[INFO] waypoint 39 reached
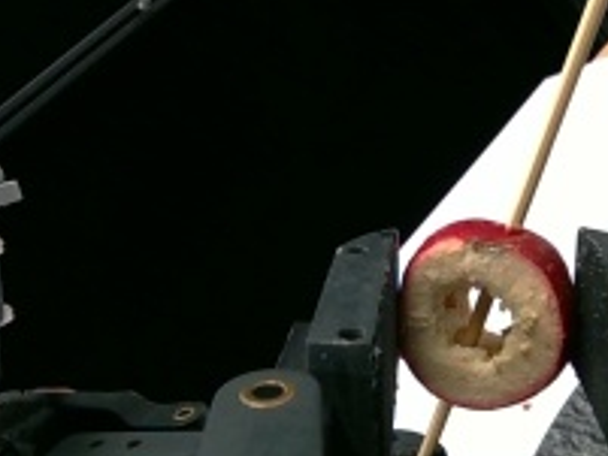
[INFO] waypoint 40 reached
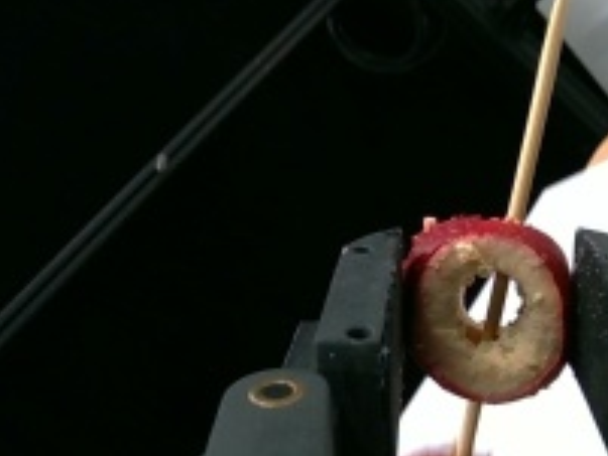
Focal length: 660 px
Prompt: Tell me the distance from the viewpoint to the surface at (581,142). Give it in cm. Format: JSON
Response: {"estimate_cm": 149.8}

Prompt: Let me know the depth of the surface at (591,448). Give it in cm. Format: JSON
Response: {"estimate_cm": 26.7}

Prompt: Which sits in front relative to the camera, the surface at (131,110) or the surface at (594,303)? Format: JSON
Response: {"estimate": "surface at (594,303)"}

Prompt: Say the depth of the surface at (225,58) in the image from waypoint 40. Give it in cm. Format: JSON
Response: {"estimate_cm": 142.5}

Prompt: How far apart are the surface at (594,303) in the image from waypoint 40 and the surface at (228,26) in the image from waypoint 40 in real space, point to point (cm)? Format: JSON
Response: {"estimate_cm": 144.2}

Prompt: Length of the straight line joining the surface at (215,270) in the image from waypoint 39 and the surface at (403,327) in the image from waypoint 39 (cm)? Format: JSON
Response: {"estimate_cm": 124.6}

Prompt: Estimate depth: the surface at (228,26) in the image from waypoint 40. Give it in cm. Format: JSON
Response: {"estimate_cm": 144.6}

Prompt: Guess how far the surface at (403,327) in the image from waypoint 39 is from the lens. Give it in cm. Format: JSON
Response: {"estimate_cm": 8.8}

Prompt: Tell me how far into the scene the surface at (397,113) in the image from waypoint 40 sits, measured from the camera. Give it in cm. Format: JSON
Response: {"estimate_cm": 151.2}

